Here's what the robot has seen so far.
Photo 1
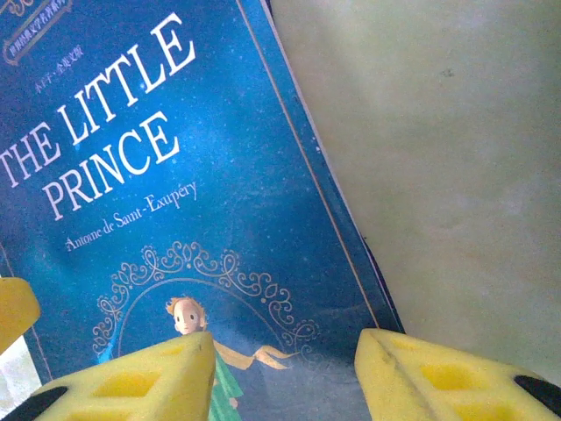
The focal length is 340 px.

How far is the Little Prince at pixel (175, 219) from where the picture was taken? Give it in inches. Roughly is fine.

roughly 4 inches

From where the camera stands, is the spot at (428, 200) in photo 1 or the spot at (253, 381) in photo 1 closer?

the spot at (428, 200) in photo 1

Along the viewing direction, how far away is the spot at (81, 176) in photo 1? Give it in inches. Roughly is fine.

roughly 5 inches

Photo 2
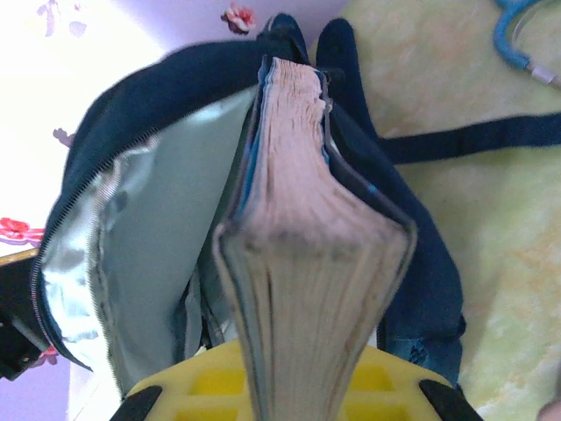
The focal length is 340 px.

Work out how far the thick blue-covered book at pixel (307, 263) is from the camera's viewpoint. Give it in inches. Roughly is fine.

roughly 2 inches

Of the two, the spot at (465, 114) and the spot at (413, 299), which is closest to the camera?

the spot at (413, 299)

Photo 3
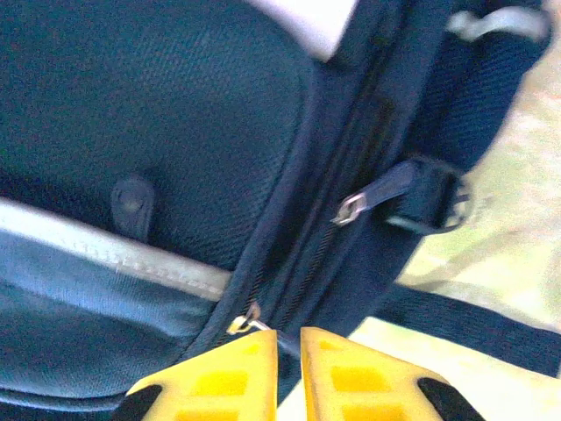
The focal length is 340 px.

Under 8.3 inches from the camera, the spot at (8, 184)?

yes

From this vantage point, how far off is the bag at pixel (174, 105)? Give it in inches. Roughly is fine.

roughly 5 inches

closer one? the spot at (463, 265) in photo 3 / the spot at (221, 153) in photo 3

the spot at (221, 153) in photo 3

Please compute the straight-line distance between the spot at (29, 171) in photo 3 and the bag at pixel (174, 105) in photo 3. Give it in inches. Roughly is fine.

roughly 2 inches

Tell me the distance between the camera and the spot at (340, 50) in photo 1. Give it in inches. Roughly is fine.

roughly 4 inches

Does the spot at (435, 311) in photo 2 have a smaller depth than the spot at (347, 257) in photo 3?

no

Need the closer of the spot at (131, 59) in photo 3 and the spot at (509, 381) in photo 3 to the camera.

the spot at (131, 59) in photo 3

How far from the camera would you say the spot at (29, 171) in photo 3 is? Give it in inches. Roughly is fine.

roughly 4 inches

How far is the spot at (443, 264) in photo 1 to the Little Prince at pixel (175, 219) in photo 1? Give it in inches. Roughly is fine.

roughly 3 inches

